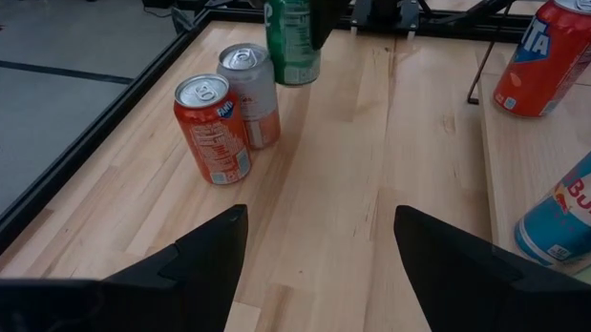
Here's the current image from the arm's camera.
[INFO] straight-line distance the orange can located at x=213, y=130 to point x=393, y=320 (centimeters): 24.3
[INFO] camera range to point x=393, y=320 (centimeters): 27.3
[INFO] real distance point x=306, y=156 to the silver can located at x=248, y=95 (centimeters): 10.9
